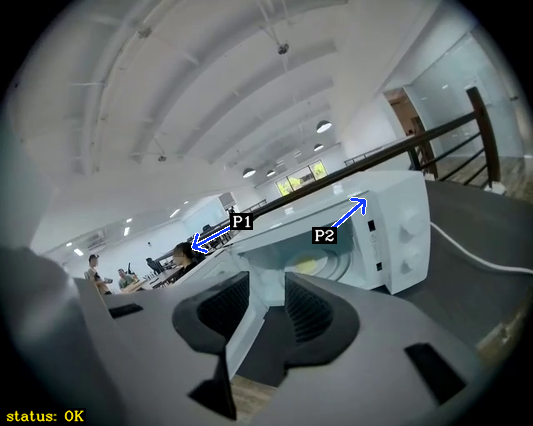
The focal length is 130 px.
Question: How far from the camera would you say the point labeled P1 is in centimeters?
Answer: Roughly 120.1 centimeters from the viewpoint.

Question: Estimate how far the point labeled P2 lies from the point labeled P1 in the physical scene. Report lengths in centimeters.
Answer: It's about 143.5 centimeters.

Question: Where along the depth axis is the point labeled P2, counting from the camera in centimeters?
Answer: I'd say 19.6 centimeters.

